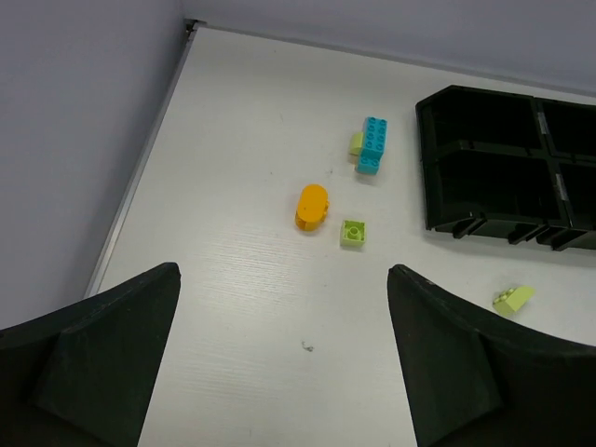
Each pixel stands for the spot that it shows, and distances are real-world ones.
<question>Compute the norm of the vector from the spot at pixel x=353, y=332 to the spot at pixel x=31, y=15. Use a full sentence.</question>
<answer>The spot at pixel x=31, y=15 lies at a distance from the spot at pixel x=353, y=332 of about 49.7 centimeters.</answer>
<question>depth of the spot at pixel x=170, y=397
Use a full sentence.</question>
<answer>The spot at pixel x=170, y=397 has a depth from the camera of 43.1 centimeters.</answer>
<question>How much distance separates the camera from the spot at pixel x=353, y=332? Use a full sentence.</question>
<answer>From where the picture was taken, the spot at pixel x=353, y=332 is about 47.9 centimeters away.</answer>
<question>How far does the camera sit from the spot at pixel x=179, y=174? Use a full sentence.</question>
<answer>The spot at pixel x=179, y=174 lies at roughly 55.9 centimeters from the camera.</answer>
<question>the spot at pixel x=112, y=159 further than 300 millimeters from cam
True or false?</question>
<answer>true</answer>
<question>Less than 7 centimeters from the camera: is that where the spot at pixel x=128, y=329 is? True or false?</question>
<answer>false</answer>
